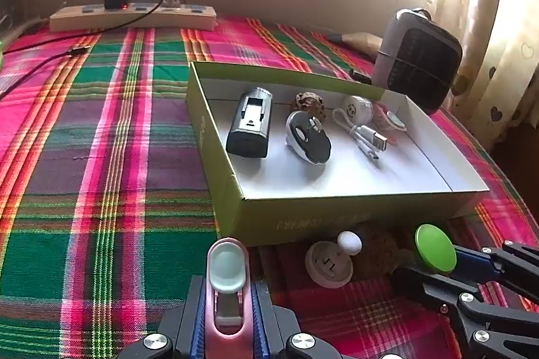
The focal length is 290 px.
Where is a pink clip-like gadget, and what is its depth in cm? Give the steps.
Pixel: (227, 272)
Endpoints: (205, 299), (252, 299)
Size in pixels = 252 - 205 = 47 px
Real size ≈ 1.7 cm
Distance from the camera = focal length × real size / size in pixels = 290 × 1.7 / 47 = 10.5 cm
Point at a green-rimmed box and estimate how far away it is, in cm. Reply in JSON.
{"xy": [278, 198], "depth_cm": 12.0}
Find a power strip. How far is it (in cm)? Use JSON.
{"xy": [82, 16], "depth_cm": 32.0}
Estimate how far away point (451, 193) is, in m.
0.16
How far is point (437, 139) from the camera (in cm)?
23.6
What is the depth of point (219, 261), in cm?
11.5
